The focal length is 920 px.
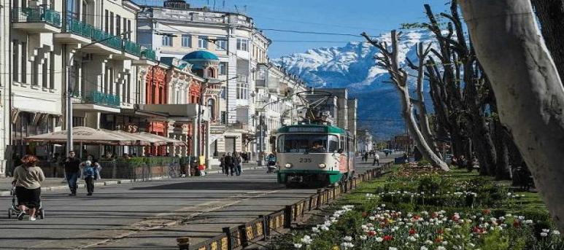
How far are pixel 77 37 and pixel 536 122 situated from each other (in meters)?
46.5

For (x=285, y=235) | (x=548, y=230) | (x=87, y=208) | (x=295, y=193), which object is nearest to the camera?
(x=548, y=230)

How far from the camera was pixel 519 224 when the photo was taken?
538 inches

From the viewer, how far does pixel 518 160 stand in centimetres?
3959

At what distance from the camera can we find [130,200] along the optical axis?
2783cm

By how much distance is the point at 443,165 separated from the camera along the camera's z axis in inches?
1891

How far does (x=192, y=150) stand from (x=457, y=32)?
42.0 meters

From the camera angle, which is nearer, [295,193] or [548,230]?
[548,230]

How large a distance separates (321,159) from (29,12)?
18801mm

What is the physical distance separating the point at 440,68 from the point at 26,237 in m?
45.9

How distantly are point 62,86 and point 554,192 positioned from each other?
47636mm

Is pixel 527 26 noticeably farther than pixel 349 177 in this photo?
No

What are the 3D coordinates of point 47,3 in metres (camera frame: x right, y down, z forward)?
(-12.35, -6.43, 48.69)

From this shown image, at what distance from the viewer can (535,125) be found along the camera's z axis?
5270 millimetres

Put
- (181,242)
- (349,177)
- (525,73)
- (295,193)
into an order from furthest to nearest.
(349,177)
(295,193)
(181,242)
(525,73)

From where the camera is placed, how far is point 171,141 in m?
57.4

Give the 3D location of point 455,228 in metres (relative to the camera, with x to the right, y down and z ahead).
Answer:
(2.23, 1.33, 11.87)

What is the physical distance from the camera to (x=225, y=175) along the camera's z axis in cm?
5938

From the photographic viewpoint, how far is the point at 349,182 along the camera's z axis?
3388 centimetres

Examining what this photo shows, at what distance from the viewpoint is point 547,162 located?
5.27 m

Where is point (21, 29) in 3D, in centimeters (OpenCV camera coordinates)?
(-1287, -472, 4559)

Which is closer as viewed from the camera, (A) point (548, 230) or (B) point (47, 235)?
(A) point (548, 230)

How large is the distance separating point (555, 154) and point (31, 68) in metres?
44.4
